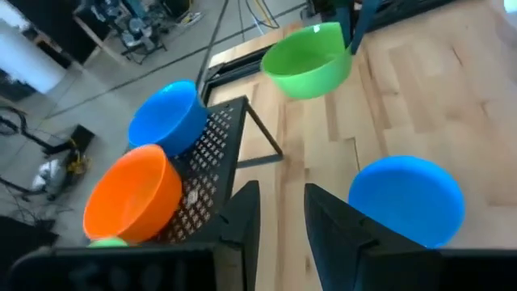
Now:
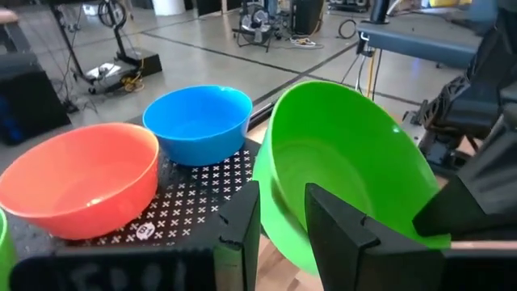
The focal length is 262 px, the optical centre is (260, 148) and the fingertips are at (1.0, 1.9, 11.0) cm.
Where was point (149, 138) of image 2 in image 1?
[150, 149]
